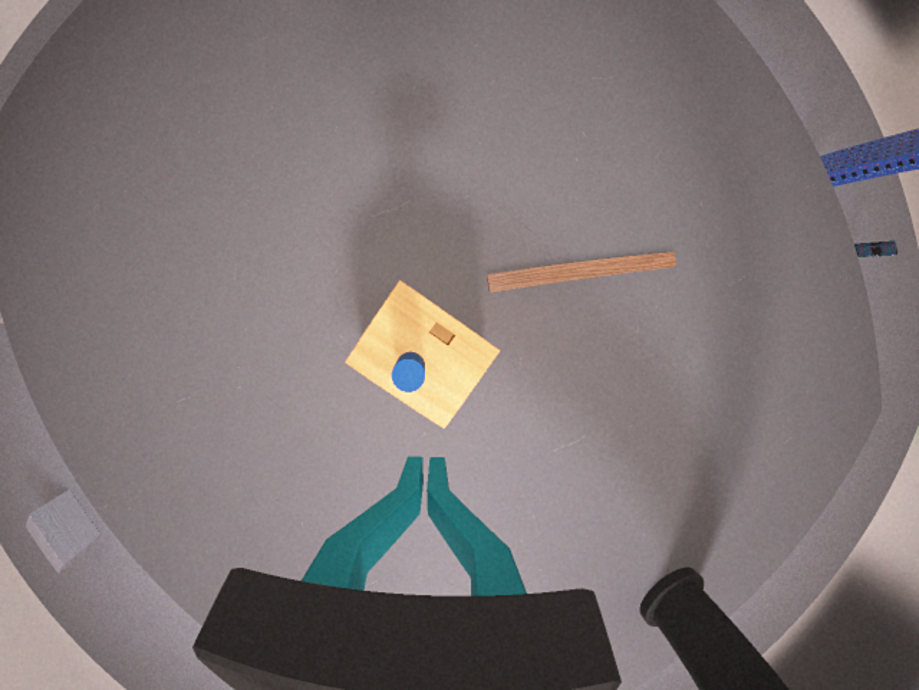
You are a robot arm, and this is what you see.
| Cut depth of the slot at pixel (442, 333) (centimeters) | 1.3 |
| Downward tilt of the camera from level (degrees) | 82 |
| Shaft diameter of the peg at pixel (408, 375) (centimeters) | 1.7 |
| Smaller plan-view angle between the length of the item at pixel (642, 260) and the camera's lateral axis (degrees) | 10 |
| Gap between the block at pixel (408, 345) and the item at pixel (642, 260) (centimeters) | 3.2 |
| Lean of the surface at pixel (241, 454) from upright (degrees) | 90 |
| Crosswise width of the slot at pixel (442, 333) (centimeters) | 0.8 |
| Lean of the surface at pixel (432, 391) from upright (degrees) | 90 |
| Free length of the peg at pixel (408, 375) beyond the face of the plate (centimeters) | 3.0 |
